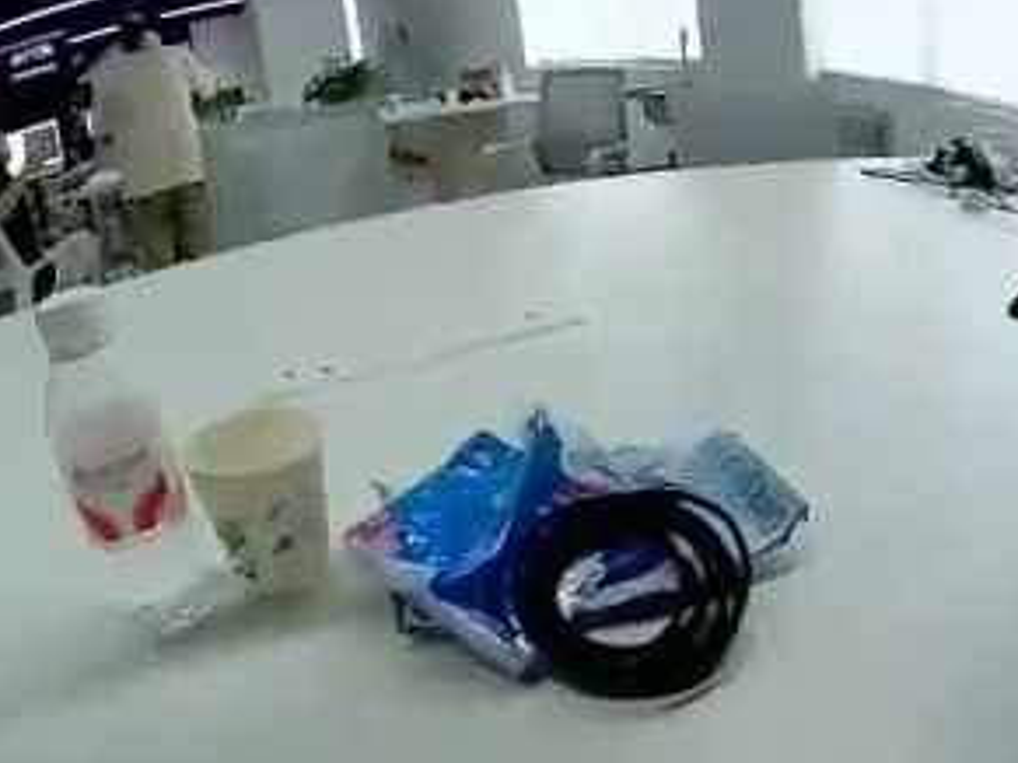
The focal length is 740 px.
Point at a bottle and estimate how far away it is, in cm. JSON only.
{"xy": [110, 439], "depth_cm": 30.7}
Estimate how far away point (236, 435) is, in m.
0.373
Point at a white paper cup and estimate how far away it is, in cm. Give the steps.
Position in the image: (257, 460)
Edges: (249, 411), (263, 593)
Span in pixels = √((263 − 249)² + (593 − 411)²) = 183 px
True span ≈ 9.4 cm
Distance from the camera = focal length × true span / span in pixels = 740 × 9.4 / 183 = 38.0 cm
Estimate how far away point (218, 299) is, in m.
0.872
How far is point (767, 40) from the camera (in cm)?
231.5
